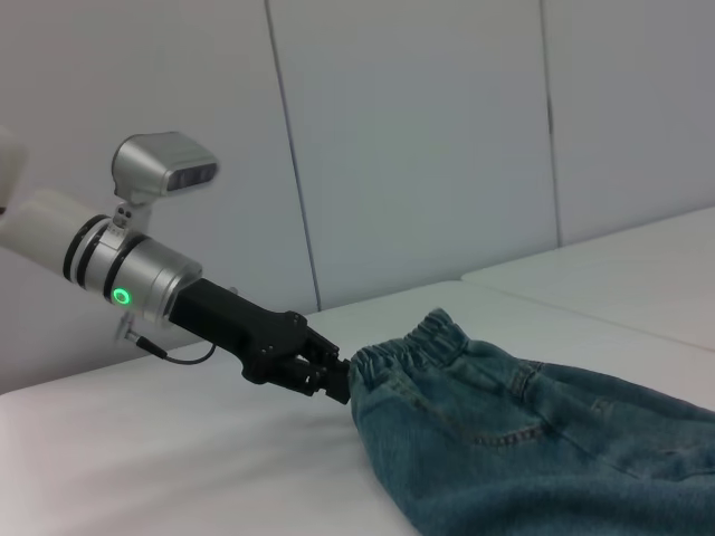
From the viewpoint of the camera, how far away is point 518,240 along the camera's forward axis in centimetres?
94.5

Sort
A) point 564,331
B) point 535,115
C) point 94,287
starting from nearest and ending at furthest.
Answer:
point 94,287, point 564,331, point 535,115

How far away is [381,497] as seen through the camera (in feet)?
1.335

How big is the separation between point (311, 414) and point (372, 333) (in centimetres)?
20.2

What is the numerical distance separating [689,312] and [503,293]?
215 mm

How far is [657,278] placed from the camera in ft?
2.548

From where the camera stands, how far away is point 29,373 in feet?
2.445

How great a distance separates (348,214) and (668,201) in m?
0.512

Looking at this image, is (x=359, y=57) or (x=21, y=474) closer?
(x=21, y=474)

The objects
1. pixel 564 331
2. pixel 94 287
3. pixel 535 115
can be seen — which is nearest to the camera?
pixel 94 287

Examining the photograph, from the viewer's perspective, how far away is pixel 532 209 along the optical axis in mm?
940

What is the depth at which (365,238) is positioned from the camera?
85.8cm

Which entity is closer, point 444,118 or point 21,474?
point 21,474

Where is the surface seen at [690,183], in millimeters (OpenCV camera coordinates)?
(492, -130, 1032)

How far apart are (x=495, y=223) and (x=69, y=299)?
54.0 cm

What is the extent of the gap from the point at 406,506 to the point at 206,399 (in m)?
0.283

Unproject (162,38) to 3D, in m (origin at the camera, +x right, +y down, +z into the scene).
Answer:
(-0.213, -0.244, 0.719)

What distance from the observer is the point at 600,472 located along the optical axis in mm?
394

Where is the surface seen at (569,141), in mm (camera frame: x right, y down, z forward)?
(280, -176, 934)

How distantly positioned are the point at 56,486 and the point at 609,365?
0.430m

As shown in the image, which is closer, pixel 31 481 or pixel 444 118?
pixel 31 481

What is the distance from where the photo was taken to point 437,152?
86.6cm

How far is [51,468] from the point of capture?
1.715 feet
